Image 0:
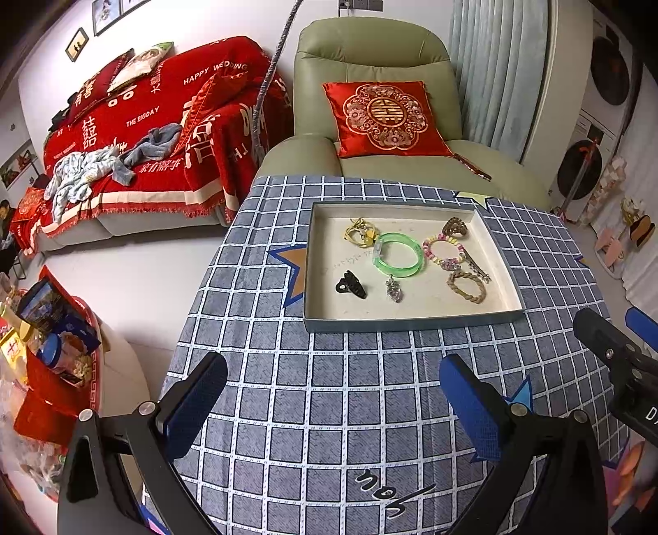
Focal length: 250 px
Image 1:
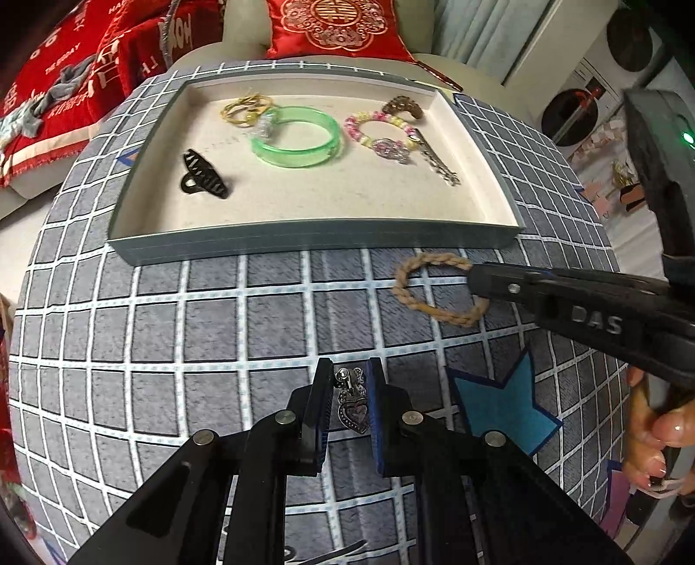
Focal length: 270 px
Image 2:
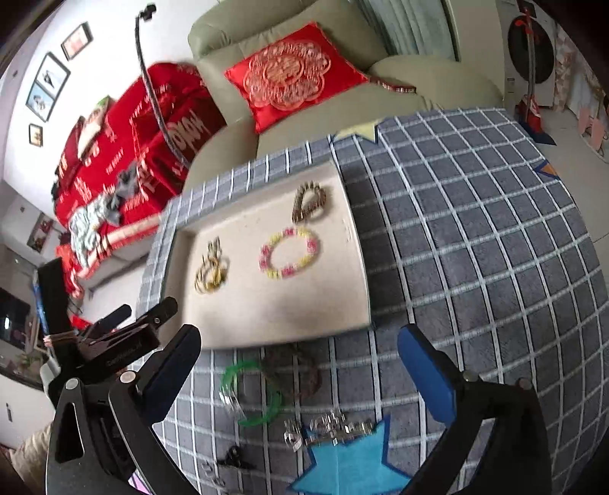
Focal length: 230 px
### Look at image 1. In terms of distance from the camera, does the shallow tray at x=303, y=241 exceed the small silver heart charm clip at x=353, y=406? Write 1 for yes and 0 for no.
1

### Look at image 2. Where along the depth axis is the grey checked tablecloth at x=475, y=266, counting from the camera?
~18.0cm

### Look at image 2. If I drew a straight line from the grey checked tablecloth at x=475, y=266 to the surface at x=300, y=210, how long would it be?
~21.4cm

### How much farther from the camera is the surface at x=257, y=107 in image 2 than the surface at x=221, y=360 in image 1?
52.7cm

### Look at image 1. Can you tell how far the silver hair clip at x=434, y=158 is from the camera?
~21.2cm

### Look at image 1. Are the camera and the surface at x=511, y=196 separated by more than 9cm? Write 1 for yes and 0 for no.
1

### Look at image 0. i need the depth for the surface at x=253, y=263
~36.5cm

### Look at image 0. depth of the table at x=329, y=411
~24.1cm

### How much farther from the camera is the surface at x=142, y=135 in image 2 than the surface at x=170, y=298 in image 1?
63.2cm

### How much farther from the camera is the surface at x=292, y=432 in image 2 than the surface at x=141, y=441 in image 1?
8.2cm

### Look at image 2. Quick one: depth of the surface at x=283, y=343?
~21.8cm

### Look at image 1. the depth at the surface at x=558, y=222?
~25.0cm

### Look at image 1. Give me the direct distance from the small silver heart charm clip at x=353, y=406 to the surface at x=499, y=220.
~19.0cm

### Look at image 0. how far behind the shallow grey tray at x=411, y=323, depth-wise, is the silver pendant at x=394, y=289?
~5.0cm

